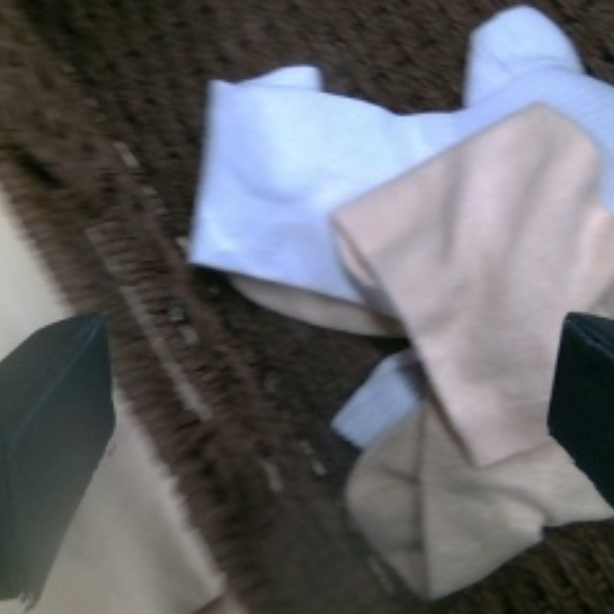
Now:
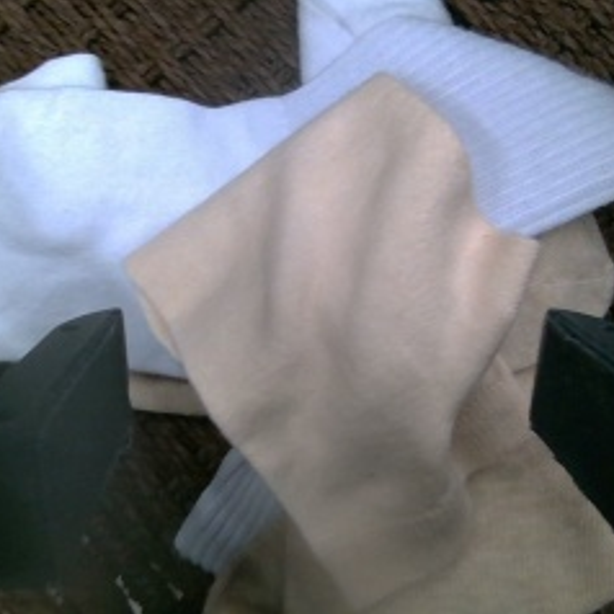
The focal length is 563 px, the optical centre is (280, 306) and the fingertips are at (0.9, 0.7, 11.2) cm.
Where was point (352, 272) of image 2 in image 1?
[510, 228]
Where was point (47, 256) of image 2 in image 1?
[274, 202]
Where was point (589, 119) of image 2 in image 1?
out of view
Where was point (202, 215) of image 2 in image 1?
[397, 184]
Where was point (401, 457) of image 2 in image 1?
[529, 357]
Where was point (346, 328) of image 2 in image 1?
[502, 264]
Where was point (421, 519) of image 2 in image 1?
[538, 403]
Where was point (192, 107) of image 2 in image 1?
[385, 113]
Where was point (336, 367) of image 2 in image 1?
[490, 291]
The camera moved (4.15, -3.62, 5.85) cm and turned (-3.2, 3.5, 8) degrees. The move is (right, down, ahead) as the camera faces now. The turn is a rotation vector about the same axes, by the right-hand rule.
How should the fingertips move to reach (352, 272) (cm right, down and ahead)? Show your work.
In image 1: (510, 228)
Lens distortion: small
With the camera's turn undone = (510, 228) rotated by (3.2, -3.5, -8) degrees = (458, 169)
Shift in x = 458 − 352 = 106 px
Pixels from centre = 458 − 280 = 178 px
Depth = (focal length × move right − pixels from centre × move ahead) / shift = (563 × 4.15 − 178 × 5.85) / 106 = (2336.45 − 1041.3) / 106 = 1295.15 / 106 = 12.2 cm
Right of the camera = (x − centre x) × depth / focal length = (352 − 280) × 12.2 / 563 = 1.6 cm
Down from the camera = (y − centre y) × depth / focal length = (272 − 306) × 12.2 / 563 = -0.7 cm
Offset = (right, down, depth) − fingertips = (1.6, -0.7, 12.2) − (0.9, 0.7, 11.2) = (0.7, -1.4, 1.0) cm
Is that point where the fingertips would close? maybe
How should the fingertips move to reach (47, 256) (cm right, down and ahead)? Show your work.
In image 1: (274, 202)
Lens distortion: small
With the camera's turn undone = (274, 202) rotated by (3.2, -3.5, -8) degrees = (222, 173)
Shift in x = 222 − 47 = 175 px
Pixels from centre = 222 − 280 = -58 px
Depth = (focal length × move right − pixels from centre × move ahead) / shift = (563 × 4.15 − (-58) × 5.85) / 175 = (2336.45 − (-339.3)) / 175 = 2675.75 / 175 = 15.3 cm
Right of the camera = (x − centre x) × depth / focal length = (47 − 280) × 15.3 / 563 = -6.3 cm
Down from the camera = (y − centre y) × depth / focal length = (256 − 306) × 15.3 / 563 = -1.4 cm
Offset = (right, down, depth) − fingertips = (-6.3, -1.4, 15.3) − (0.9, 0.7, 11.2) = (-7.2, -2.1, 4.1) cm
Is that point where the fingertips would close? no
